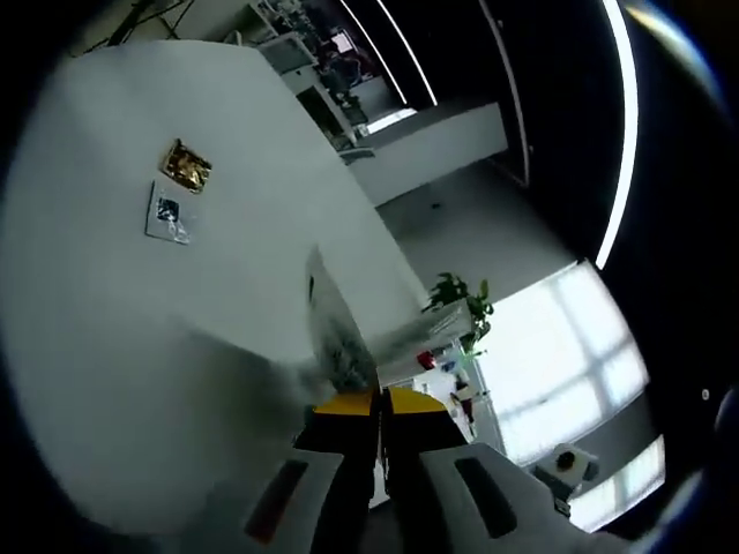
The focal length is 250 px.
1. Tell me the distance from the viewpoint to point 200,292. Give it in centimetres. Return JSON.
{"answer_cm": 17.0}
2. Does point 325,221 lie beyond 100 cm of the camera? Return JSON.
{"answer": false}
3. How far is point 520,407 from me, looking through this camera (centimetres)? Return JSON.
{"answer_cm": 177.5}
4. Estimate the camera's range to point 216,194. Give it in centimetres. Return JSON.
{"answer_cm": 22.7}
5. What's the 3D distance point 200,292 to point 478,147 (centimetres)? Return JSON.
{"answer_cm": 334.7}
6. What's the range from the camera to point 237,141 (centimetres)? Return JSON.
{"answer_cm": 29.9}
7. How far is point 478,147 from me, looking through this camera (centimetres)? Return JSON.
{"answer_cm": 263.6}
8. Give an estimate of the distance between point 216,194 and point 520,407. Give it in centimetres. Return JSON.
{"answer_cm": 259.1}
